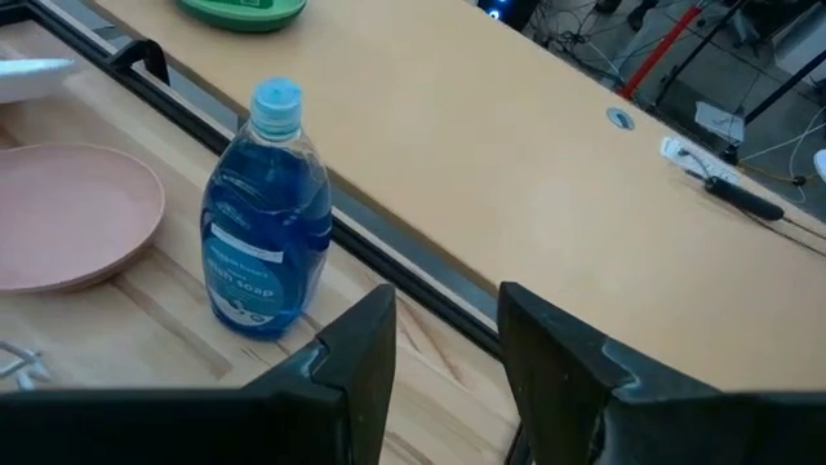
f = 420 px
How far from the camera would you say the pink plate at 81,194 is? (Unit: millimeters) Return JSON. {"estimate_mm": 463}
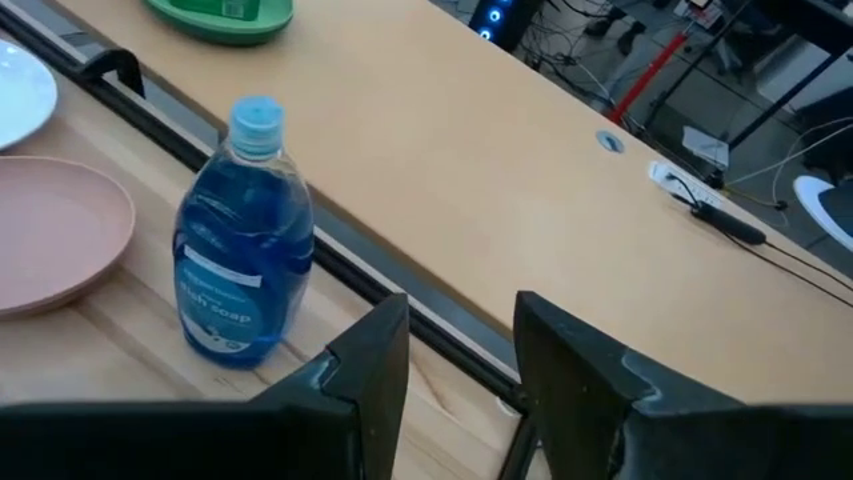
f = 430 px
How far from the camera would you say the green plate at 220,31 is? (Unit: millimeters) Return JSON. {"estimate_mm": 684}
